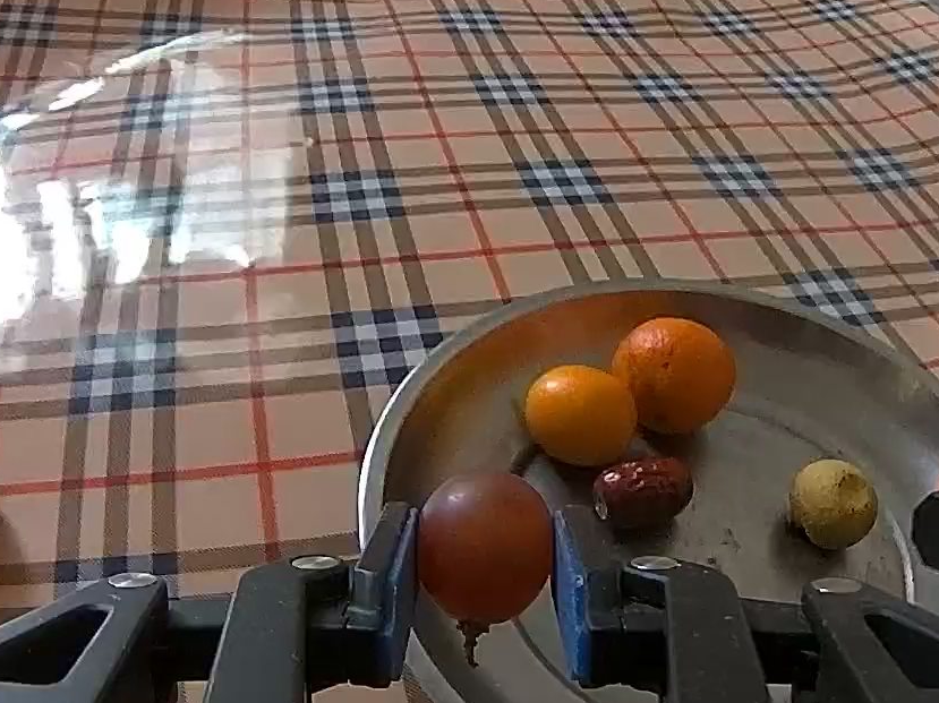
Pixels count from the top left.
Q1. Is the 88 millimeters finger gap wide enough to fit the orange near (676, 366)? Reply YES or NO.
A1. YES

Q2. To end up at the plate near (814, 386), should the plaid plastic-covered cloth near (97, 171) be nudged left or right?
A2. right

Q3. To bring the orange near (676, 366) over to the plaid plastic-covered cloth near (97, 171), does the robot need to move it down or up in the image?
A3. up

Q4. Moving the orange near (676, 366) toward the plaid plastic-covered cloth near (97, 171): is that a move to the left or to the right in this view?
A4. left

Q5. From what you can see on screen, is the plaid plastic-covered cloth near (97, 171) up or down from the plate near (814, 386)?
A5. up

